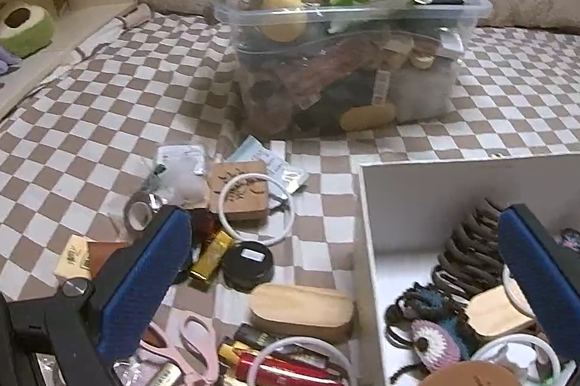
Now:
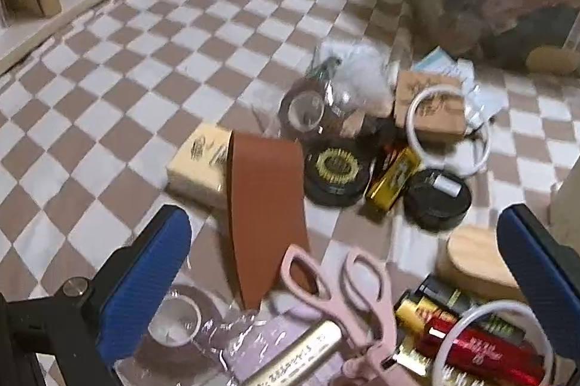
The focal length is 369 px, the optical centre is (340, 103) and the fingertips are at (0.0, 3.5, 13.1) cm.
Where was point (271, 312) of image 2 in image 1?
[137, 361]
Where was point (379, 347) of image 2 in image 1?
[205, 379]
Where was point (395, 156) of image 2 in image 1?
[215, 237]
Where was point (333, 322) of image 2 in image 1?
[174, 364]
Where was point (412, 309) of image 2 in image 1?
[230, 350]
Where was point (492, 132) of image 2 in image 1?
[302, 200]
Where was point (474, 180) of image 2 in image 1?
[283, 244]
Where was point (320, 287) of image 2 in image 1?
[166, 342]
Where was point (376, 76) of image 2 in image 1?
[189, 177]
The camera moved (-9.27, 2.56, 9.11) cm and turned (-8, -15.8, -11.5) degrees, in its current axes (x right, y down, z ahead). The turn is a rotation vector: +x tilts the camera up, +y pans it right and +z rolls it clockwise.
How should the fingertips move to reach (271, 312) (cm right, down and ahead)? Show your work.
Match in image 1: (137, 361)
Lens distortion: too large to triangulate
Depth: about 18.1 cm
Right of the camera: about -3.9 cm
Down from the camera: about 11.8 cm
Offset = (right, down, depth) - fingertips = (-3.9, 11.8, 18.1) - (0.0, 3.5, 13.1) = (-3.9, 8.3, 5.0) cm
Between the fingers? no
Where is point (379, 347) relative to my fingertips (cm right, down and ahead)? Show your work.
Match in image 1: (205, 379)
Lens distortion: too large to triangulate
Depth: about 13.9 cm
Right of the camera: about 1.7 cm
Down from the camera: about 11.0 cm
Offset = (right, down, depth) - fingertips = (1.7, 11.0, 13.9) - (0.0, 3.5, 13.1) = (1.7, 7.5, 0.8) cm
Between the fingers? no
